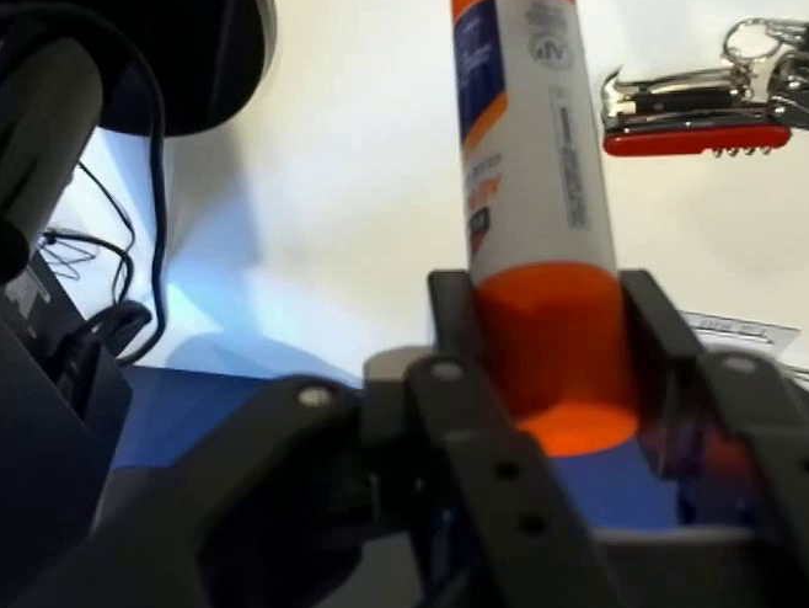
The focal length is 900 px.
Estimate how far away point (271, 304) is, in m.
0.72
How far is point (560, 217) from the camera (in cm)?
15.6
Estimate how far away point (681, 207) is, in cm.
51.8
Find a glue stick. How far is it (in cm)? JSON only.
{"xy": [537, 123], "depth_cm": 16.8}
